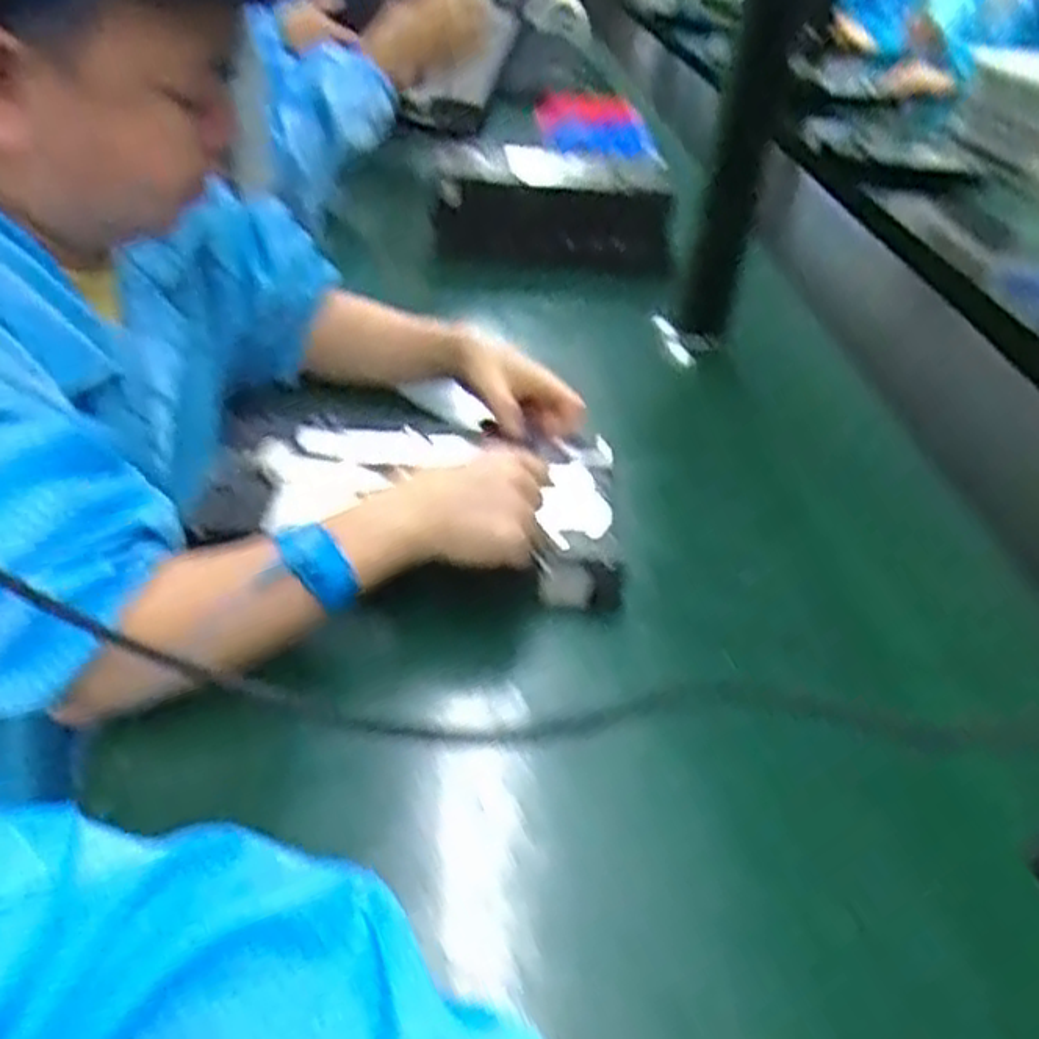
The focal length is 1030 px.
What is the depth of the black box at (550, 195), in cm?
118.4
